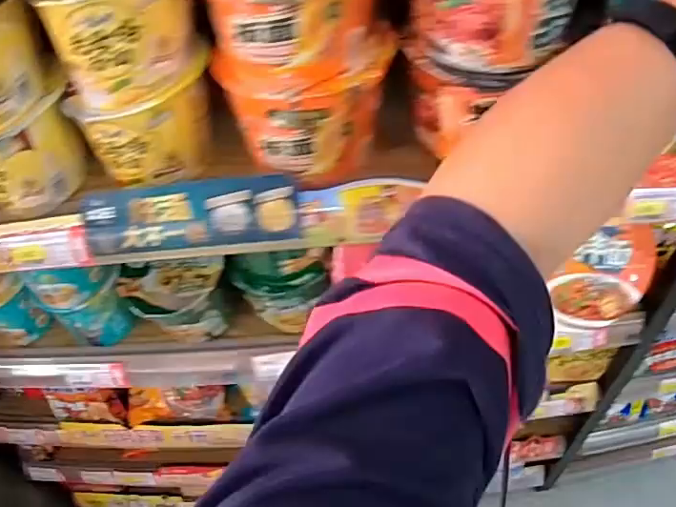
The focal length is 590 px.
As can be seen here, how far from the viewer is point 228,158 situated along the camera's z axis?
552 millimetres

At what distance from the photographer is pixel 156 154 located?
0.47 metres

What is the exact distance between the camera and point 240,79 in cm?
42.2

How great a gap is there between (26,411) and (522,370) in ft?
3.38

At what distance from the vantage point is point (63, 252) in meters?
0.52

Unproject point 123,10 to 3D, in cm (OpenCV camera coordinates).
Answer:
(-15.7, -16.1, 36.4)

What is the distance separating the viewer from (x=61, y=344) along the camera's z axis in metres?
0.75

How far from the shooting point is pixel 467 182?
242mm

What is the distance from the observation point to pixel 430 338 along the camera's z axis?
19.5cm

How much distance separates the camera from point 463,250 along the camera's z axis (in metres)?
0.21

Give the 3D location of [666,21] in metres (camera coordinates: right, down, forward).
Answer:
(0.143, -0.108, 0.221)

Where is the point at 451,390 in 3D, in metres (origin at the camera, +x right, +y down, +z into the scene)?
(0.037, 0.046, 0.189)

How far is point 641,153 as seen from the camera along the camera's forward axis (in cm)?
23.8
